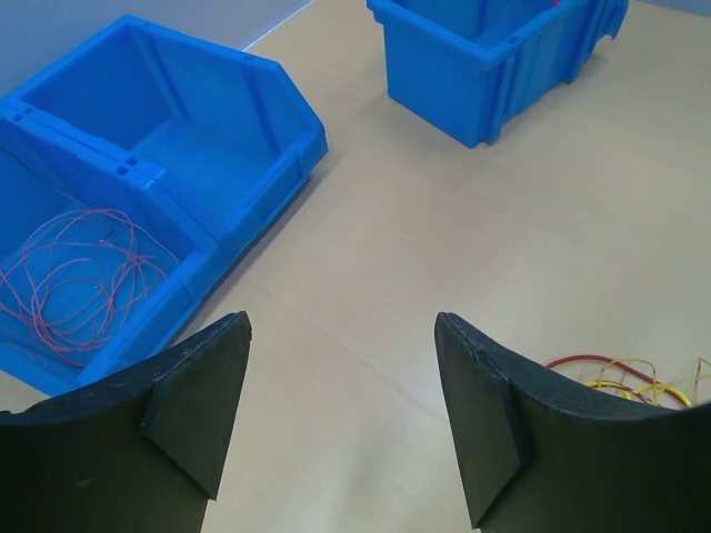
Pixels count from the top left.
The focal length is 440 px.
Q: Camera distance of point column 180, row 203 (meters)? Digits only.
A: 0.326
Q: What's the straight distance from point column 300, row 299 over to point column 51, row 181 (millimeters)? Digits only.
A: 279
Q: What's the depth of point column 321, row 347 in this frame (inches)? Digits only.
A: 13.9
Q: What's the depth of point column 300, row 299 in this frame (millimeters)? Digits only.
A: 378
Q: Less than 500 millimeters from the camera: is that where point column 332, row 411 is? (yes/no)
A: Yes.
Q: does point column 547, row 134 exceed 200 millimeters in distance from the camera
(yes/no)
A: Yes.
